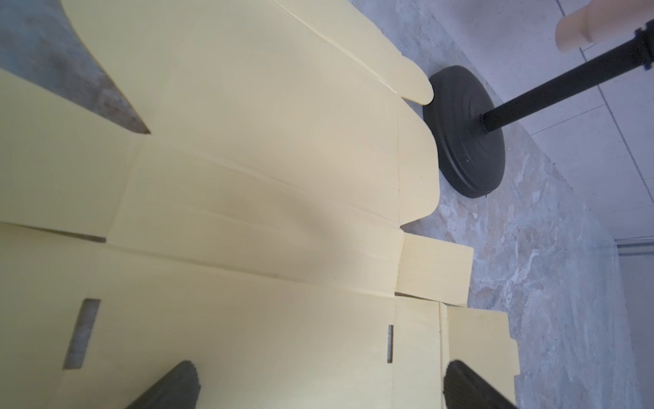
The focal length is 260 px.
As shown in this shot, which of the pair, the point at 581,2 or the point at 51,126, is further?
the point at 581,2

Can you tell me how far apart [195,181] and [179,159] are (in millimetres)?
10

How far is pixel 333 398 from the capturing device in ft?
0.407

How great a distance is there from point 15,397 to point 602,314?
0.663m

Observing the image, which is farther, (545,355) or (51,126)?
(545,355)

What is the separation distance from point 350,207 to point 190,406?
0.114m

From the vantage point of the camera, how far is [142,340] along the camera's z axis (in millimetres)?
88

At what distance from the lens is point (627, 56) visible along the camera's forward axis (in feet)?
0.572

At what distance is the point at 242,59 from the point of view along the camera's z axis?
0.137 meters

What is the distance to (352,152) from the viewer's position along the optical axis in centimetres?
16.7

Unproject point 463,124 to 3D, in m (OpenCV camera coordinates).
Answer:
(0.117, -0.063, 0.231)

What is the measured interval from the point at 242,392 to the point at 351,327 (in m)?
0.062

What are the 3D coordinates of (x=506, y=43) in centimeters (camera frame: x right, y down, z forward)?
(20.7, -17.2, 32.0)

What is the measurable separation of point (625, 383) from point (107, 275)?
0.730 metres

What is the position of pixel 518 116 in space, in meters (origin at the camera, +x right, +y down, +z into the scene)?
(0.157, -0.066, 0.223)

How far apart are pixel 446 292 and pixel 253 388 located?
13.9 centimetres

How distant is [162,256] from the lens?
9.7 cm

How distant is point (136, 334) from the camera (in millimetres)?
87

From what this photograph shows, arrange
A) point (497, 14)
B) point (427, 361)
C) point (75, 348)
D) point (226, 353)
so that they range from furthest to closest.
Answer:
point (497, 14) > point (427, 361) > point (226, 353) > point (75, 348)

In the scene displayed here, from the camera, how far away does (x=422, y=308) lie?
0.173 m

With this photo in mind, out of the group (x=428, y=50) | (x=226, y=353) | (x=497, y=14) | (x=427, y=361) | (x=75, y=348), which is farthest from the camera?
(x=497, y=14)

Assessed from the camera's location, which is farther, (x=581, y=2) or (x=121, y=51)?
(x=581, y=2)

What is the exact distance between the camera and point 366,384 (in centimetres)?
13.7
